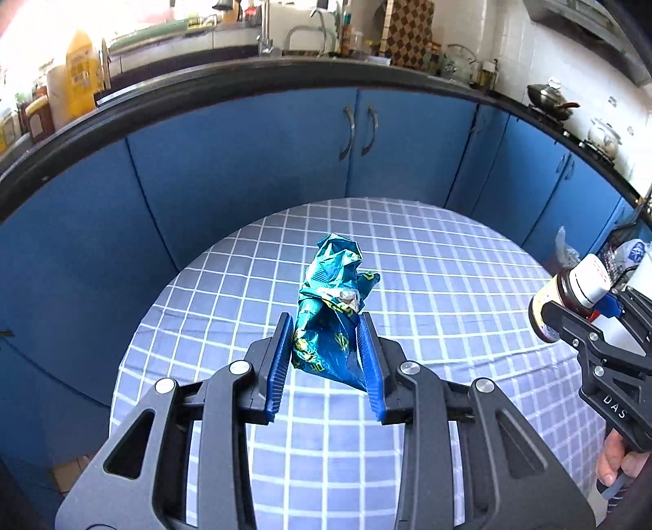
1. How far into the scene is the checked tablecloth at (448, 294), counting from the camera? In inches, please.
9.8 inches
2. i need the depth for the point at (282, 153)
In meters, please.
0.359 meters
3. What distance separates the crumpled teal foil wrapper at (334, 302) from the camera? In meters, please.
0.114 meters
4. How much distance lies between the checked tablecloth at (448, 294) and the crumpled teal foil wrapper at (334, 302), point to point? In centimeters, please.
18.9 centimeters
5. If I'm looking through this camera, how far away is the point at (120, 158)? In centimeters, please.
19.8 centimeters
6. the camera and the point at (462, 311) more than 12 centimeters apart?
Yes
